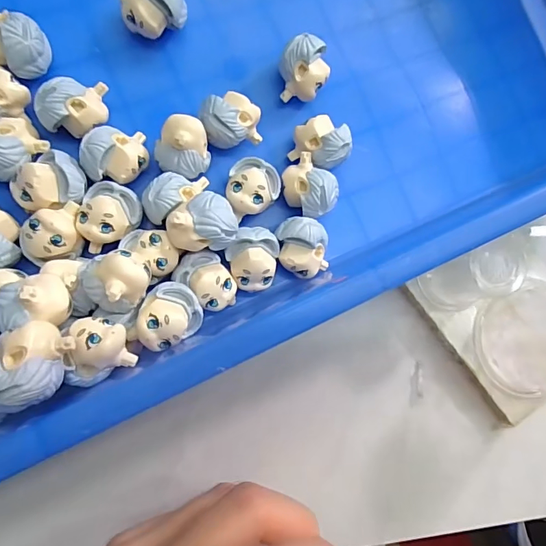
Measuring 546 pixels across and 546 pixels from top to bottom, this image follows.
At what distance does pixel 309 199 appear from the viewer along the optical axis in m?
0.196

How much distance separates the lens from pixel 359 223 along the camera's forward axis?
0.724 feet

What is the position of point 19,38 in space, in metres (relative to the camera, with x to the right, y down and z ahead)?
(-0.102, -0.095, 0.176)

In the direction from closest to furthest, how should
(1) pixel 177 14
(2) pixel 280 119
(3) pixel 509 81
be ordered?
(1) pixel 177 14
(2) pixel 280 119
(3) pixel 509 81

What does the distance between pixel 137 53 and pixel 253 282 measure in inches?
4.85

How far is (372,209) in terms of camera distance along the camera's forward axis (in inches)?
8.78

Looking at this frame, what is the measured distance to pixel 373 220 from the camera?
22.2 centimetres

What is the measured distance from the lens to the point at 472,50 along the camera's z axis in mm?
239

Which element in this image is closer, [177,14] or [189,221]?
[189,221]

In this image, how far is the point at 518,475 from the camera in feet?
0.749

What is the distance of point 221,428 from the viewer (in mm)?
204

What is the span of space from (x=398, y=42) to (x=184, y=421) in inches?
8.71

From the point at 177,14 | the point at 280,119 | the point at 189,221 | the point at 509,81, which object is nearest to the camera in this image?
the point at 189,221

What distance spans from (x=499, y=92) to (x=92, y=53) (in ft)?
0.696

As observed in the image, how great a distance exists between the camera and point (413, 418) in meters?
0.222

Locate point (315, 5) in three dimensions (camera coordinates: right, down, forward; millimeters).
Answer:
(22, -136, 222)

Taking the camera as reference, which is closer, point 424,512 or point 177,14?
point 177,14

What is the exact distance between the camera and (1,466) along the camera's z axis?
0.134 m

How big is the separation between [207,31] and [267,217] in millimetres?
96

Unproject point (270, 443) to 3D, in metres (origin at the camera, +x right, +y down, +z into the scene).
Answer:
(-0.001, 0.081, 0.206)

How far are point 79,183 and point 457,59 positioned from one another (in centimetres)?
20.4

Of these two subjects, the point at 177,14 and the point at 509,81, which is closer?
the point at 177,14

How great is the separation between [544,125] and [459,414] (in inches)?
6.55
